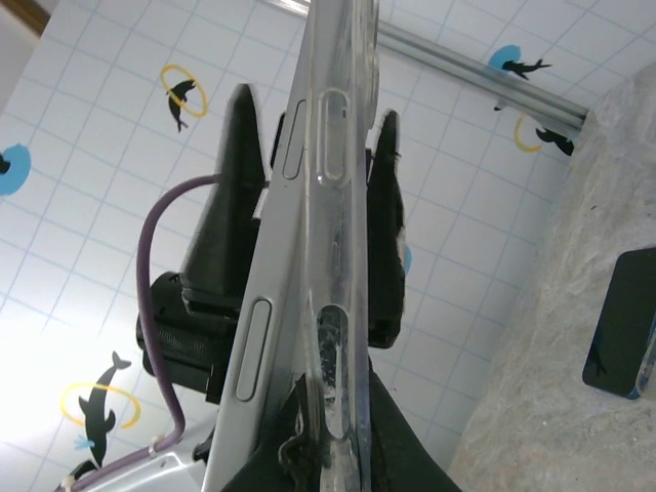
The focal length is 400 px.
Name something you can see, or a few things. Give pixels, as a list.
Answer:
- clear case (343, 154)

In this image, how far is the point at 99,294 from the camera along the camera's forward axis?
27.05 inches

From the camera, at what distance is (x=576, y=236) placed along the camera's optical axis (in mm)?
547

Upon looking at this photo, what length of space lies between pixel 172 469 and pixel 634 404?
0.384 meters

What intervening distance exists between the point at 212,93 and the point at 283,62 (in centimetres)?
14.1

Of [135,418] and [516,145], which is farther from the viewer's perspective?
[516,145]

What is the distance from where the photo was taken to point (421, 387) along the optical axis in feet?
2.260

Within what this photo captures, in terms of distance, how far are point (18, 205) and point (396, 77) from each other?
0.707m

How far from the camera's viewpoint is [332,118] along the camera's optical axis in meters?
0.094

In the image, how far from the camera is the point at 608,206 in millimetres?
503

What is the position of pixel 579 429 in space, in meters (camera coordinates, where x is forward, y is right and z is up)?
(0.396, 0.247, -0.183)

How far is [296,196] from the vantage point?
0.110 metres

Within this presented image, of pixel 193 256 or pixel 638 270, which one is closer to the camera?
pixel 193 256

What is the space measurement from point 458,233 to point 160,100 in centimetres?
58.3

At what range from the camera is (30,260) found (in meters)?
0.688

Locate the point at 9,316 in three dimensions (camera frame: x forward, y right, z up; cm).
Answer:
(68.1, -55.4, -12.0)

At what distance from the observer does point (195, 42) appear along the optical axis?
2.374ft
